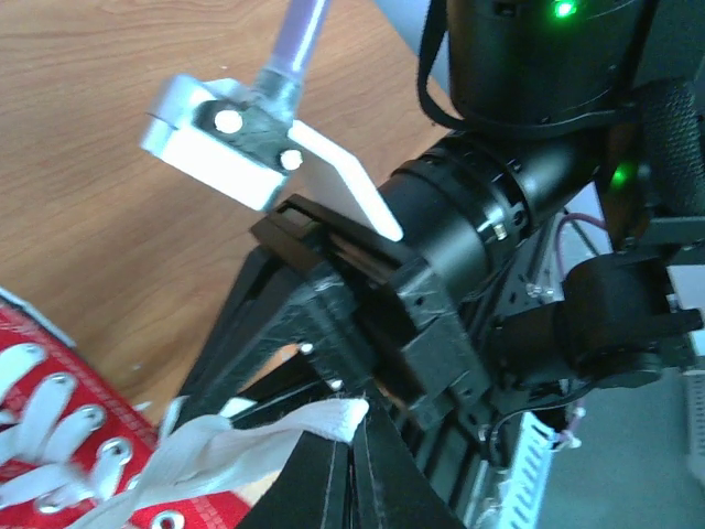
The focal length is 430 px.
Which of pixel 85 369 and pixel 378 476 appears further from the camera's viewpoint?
pixel 85 369

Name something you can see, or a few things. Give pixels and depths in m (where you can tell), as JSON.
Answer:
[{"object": "white lace", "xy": [253, 452]}, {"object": "shoe", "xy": [28, 331], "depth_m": 0.155}]

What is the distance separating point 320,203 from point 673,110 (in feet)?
0.39

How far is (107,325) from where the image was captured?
0.694 ft

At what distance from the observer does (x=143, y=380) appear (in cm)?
21.2

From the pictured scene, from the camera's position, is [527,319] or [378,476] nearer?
[378,476]

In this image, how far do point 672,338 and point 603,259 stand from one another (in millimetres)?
69

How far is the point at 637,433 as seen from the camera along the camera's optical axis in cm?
49.4

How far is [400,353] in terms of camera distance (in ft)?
0.42

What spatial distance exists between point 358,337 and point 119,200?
0.17 meters

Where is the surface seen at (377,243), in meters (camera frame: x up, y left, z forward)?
(0.007, -0.009, 0.134)

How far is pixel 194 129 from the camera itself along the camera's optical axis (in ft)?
0.35

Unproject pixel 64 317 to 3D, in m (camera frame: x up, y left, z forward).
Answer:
(-0.024, 0.134, 0.202)

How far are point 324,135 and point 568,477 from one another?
0.37 m

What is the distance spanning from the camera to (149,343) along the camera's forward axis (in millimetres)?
220

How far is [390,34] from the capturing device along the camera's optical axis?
493mm

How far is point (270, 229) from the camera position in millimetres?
171

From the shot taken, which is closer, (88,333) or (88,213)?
(88,333)
